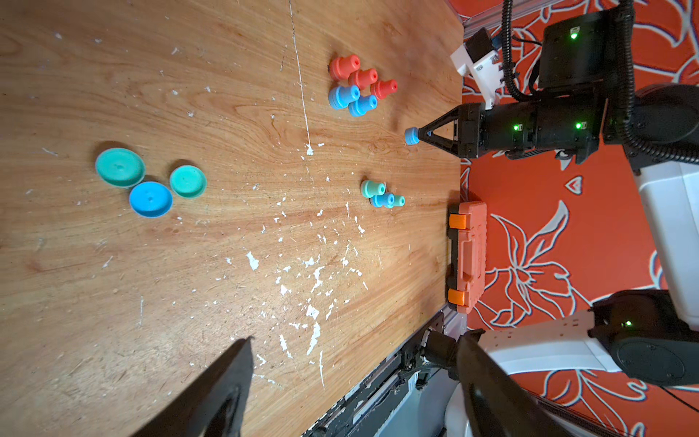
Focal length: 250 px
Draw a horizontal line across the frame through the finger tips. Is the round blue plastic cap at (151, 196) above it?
Yes.
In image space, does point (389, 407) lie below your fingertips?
Yes.
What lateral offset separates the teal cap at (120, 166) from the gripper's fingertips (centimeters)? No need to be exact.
17 cm to the left, more or less.
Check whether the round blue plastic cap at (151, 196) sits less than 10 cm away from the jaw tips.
No
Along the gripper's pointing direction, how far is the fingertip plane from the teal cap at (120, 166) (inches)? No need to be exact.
Around 4 in to go.
